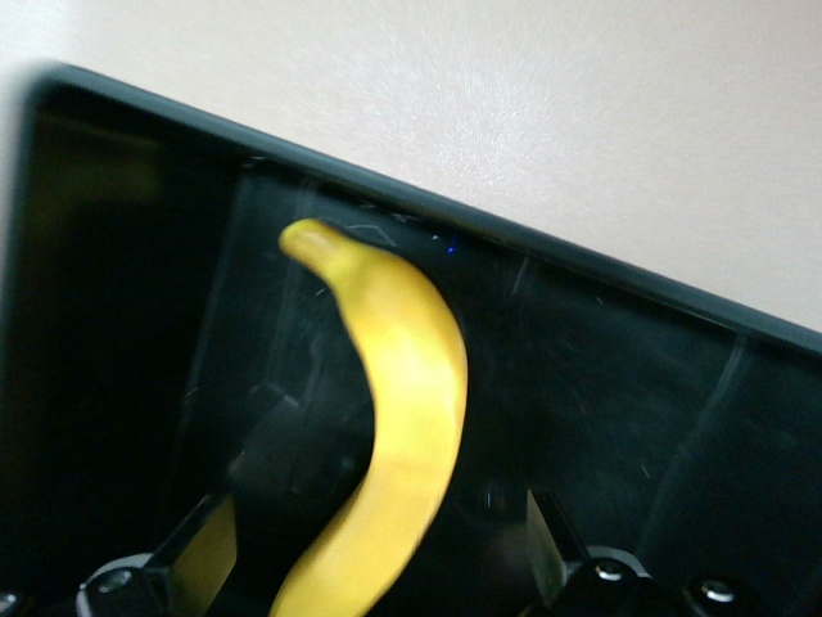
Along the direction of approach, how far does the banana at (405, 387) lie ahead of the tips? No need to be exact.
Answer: 0.01 m in the pointing direction.
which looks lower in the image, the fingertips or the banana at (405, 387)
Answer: In the image, the fingertips appear lower than the banana at (405, 387).
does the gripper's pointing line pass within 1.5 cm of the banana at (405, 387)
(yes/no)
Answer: no
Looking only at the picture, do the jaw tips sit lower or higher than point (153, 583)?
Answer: In the picture, the jaw tips appear higher than point (153, 583).
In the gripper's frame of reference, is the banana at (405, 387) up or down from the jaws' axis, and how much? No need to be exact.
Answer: Move 0.04 m up.
